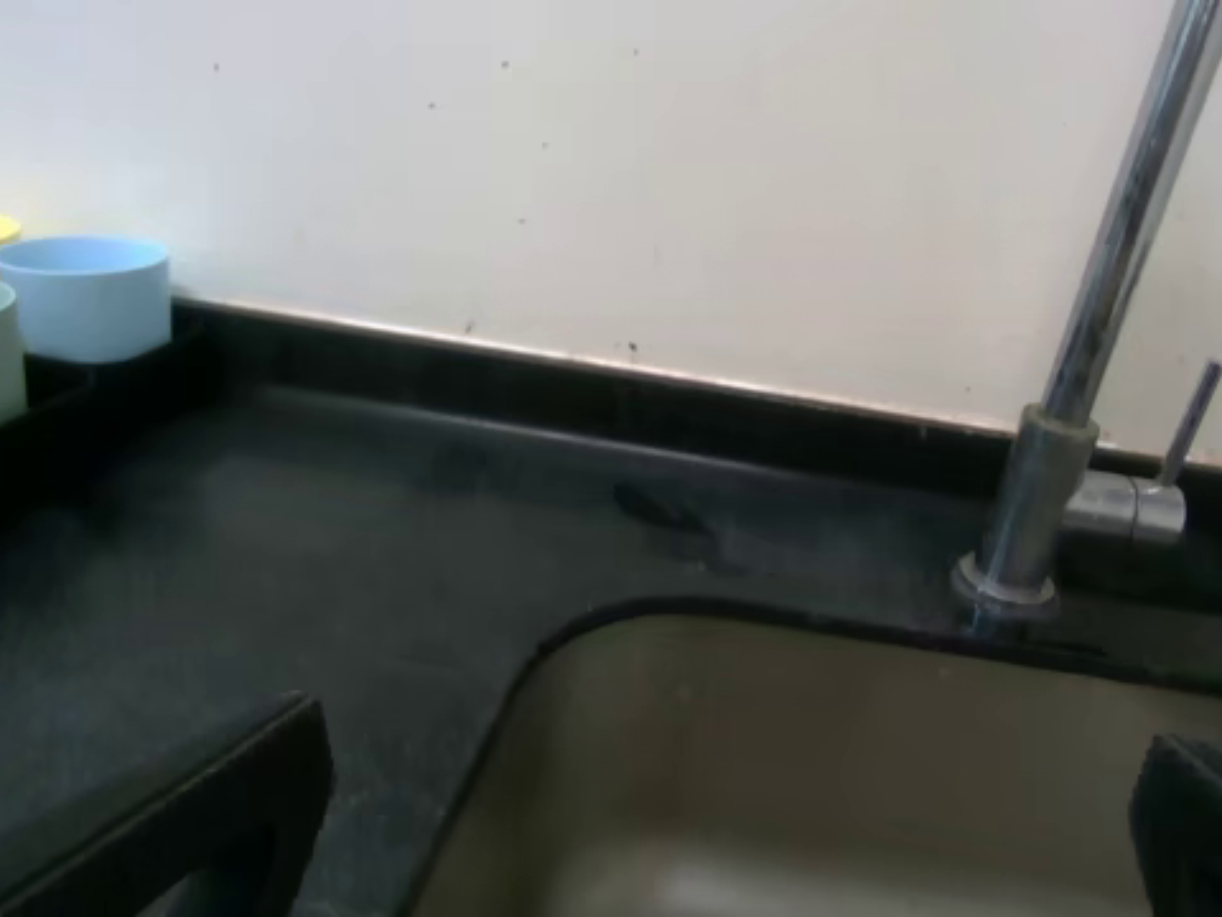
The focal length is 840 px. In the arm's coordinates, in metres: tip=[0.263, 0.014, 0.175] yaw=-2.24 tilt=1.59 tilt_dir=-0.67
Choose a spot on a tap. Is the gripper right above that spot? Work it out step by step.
Tap: pixel (1055, 495)
Spot straight below the gripper: below the image
Error right in the image: about 0.160 m
Error up in the image: about 0.271 m
Image right, in the arm's axes = (cos(yaw), sin(yaw)) = (cos(-2.24), sin(-2.24)) = (-0.620, -0.784)
Image up, in the arm's axes = (-sin(yaw), cos(yaw)) = (0.784, -0.620)
Move = error right * image right + error up * image up = 0.160 * (-0.620, -0.784) + 0.271 * (0.784, -0.620) = (0.113, -0.293) m
New position = tip + move = (0.263, 0.014) + (0.113, -0.293) = (0.376, -0.279) m
Distance to move = sqrt(0.113^2 + (-0.293)^2) = 0.314 m
Lined up (within 0.02 m)? 0.314 >= 0.02, so no
